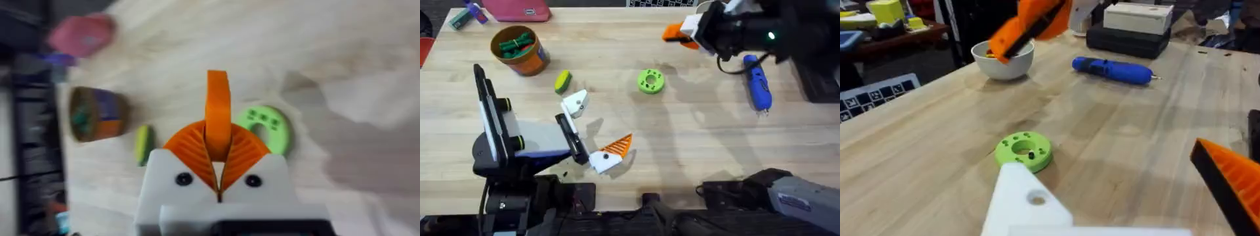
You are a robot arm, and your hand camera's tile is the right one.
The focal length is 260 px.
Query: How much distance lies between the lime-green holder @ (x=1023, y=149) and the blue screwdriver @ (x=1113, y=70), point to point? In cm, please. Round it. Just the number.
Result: 33
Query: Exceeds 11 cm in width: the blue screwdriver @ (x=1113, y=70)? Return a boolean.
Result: false
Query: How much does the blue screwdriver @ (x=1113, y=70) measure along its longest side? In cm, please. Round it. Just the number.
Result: 21
